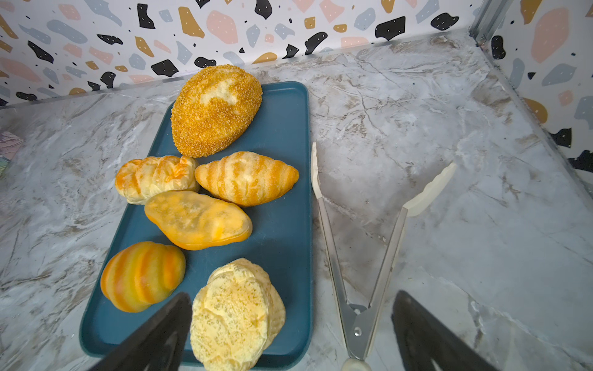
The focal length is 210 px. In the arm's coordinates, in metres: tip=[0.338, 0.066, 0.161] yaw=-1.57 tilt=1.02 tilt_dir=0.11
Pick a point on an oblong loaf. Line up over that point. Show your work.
Oblong loaf: pixel (198, 221)
Spot straight below the gripper: (313, 310)
Offset right in the image ≈ -0.123 m
Offset up in the image ≈ 0.083 m
Image right, in the arm's axes = (cos(yaw), sin(yaw)) = (cos(-1.57), sin(-1.57)) = (0.001, -1.000)
Image up, in the arm's axes = (-sin(yaw), cos(yaw)) = (1.000, 0.001)
Move = offset right * image right + offset up * image up = -0.123 * (0.001, -1.000) + 0.083 * (1.000, 0.001) = (0.083, 0.123) m
New position = tip + move = (0.338, 0.066) + (0.083, 0.123) = (0.421, 0.189) m
Distance to move = sqrt(0.083^2 + 0.123^2) = 0.148 m
Lined up to begin with (within 0.02 m)? 0.148 >= 0.02, so no
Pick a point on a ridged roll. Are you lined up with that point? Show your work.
Ridged roll: pixel (143, 276)
Spot straight below the gripper: (313, 310)
Offset right in the image ≈ -0.173 m
Offset up in the image ≈ 0.030 m
Image right, in the arm's axes = (cos(yaw), sin(yaw)) = (cos(-1.57), sin(-1.57)) = (0.001, -1.000)
Image up, in the arm's axes = (-sin(yaw), cos(yaw)) = (1.000, 0.001)
Move = offset right * image right + offset up * image up = -0.173 * (0.001, -1.000) + 0.030 * (1.000, 0.001) = (0.030, 0.173) m
New position = tip + move = (0.338, 0.066) + (0.030, 0.173) = (0.368, 0.239) m
Distance to move = sqrt(0.030^2 + 0.173^2) = 0.176 m
Lined up (within 0.02 m)? 0.176 >= 0.02, so no
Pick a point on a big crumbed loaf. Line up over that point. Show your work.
Big crumbed loaf: pixel (215, 112)
Spot straight below the gripper: (313, 310)
Offset right in the image ≈ -0.113 m
Offset up in the image ≈ 0.215 m
Image right, in the arm's axes = (cos(yaw), sin(yaw)) = (cos(-1.57), sin(-1.57)) = (0.001, -1.000)
Image up, in the arm's axes = (-sin(yaw), cos(yaw)) = (1.000, 0.001)
Move = offset right * image right + offset up * image up = -0.113 * (0.001, -1.000) + 0.215 * (1.000, 0.001) = (0.215, 0.113) m
New position = tip + move = (0.338, 0.066) + (0.215, 0.113) = (0.553, 0.179) m
Distance to move = sqrt(0.215^2 + 0.113^2) = 0.243 m
Lined up to begin with (within 0.02 m)? 0.243 >= 0.02, so no
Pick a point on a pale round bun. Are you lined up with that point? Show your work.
Pale round bun: pixel (234, 317)
Spot straight below the gripper: (313, 310)
Offset right in the image ≈ -0.064 m
Offset up in the image ≈ -0.006 m
Image right, in the arm's axes = (cos(yaw), sin(yaw)) = (cos(-1.57), sin(-1.57)) = (0.001, -1.000)
Image up, in the arm's axes = (-sin(yaw), cos(yaw)) = (1.000, 0.001)
Move = offset right * image right + offset up * image up = -0.064 * (0.001, -1.000) + (-0.006) * (1.000, 0.001) = (-0.006, 0.064) m
New position = tip + move = (0.338, 0.066) + (-0.006, 0.064) = (0.332, 0.130) m
Distance to move = sqrt((-0.006)^2 + 0.064^2) = 0.064 m
Lined up (within 0.02 m)? 0.064 >= 0.02, so no
